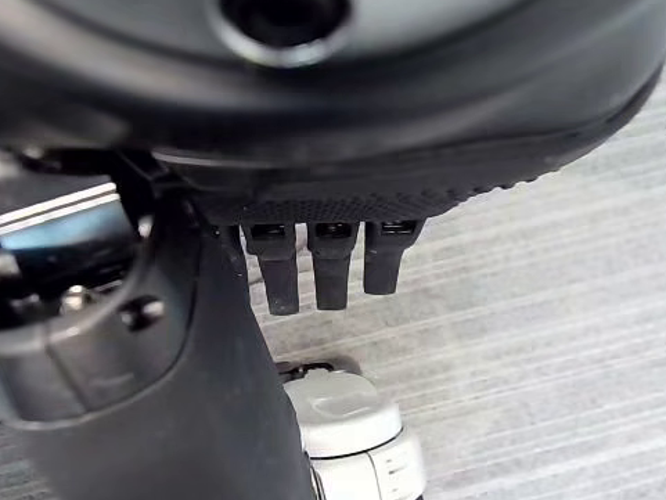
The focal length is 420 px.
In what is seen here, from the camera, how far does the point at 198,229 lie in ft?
0.223

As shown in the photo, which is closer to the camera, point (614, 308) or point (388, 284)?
point (388, 284)

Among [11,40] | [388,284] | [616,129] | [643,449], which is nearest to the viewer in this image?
[11,40]

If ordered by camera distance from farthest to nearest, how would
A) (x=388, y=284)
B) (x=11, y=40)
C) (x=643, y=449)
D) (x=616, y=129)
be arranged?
(x=643, y=449)
(x=388, y=284)
(x=616, y=129)
(x=11, y=40)

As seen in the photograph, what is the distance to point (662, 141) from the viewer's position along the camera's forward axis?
658 mm

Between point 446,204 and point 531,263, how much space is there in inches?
24.06

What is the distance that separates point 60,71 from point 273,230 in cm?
7.8

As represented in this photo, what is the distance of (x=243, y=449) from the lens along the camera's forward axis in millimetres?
73

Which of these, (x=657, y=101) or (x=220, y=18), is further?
(x=657, y=101)

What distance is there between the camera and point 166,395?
0.058m

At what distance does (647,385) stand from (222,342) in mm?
736

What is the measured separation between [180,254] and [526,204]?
2.180 feet

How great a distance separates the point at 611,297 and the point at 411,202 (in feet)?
2.207

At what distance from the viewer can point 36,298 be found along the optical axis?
0.193 ft

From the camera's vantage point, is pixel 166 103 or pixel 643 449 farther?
pixel 643 449

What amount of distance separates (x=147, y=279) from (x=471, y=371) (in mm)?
627

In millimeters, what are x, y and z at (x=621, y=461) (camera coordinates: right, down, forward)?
(403, 298, 597)

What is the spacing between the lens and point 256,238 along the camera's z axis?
0.117 m

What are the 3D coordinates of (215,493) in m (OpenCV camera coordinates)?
(-0.020, 0.042, 0.070)

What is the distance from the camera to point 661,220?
2.109 feet

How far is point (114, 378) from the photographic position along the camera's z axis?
5.3 cm

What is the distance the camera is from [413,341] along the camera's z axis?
619 mm

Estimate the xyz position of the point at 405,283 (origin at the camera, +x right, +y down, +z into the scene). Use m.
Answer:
(0.107, 0.051, 0.629)
